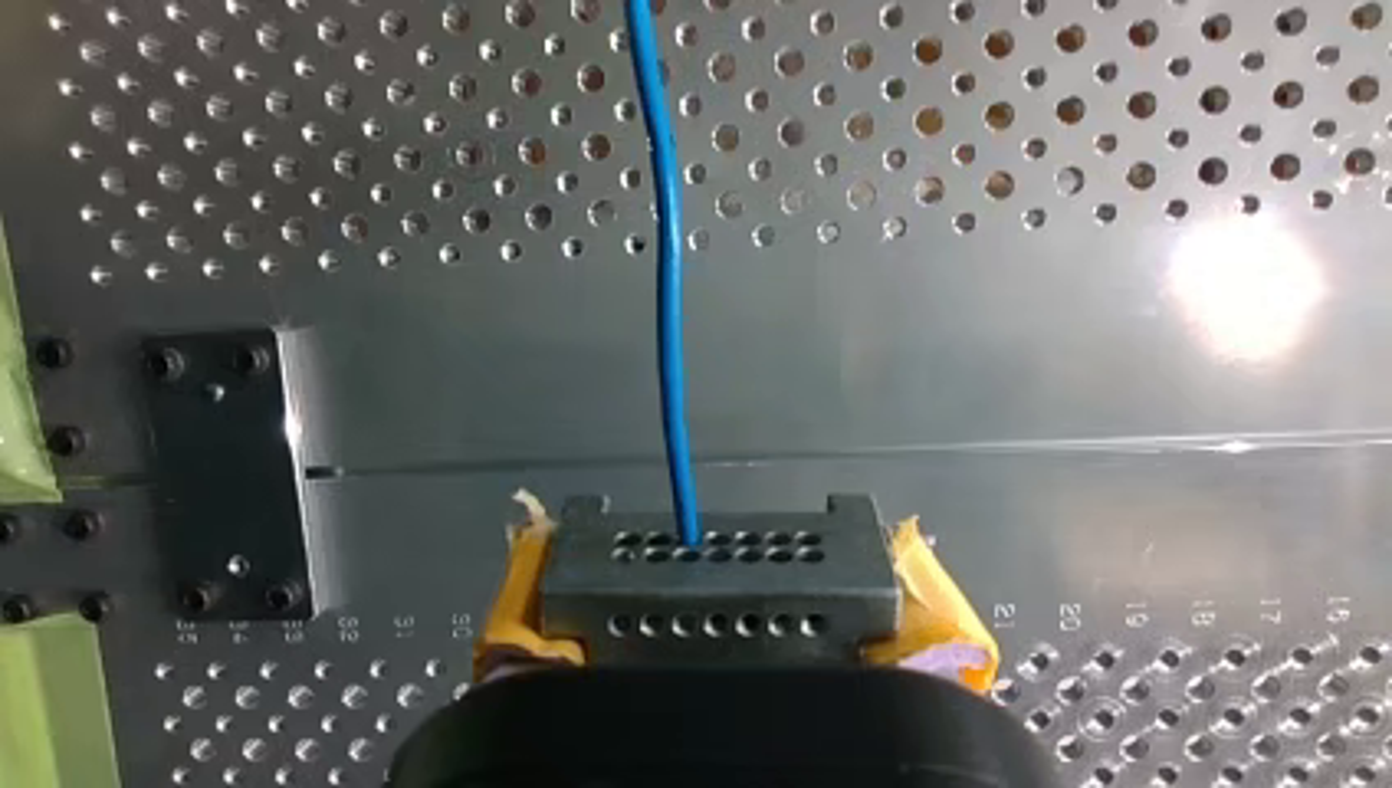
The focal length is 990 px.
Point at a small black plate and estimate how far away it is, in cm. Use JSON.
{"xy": [231, 477], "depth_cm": 33.2}
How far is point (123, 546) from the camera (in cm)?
34.6
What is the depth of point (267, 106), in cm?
31.3
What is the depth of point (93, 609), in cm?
35.0
